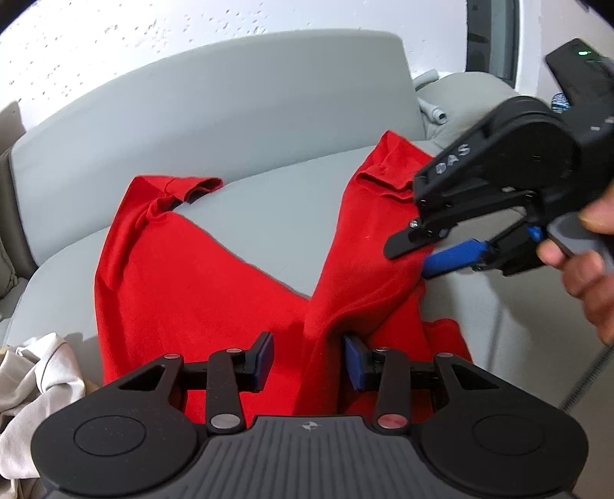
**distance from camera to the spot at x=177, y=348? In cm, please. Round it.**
That's 20 cm.

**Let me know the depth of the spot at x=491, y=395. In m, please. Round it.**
It's roughly 0.06 m from the lens.

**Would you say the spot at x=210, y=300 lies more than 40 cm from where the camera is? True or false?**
False

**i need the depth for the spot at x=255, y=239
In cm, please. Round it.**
Approximately 29 cm.

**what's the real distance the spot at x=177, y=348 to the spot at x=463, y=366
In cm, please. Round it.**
Somewhere around 20 cm.

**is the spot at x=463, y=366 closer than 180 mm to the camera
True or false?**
True

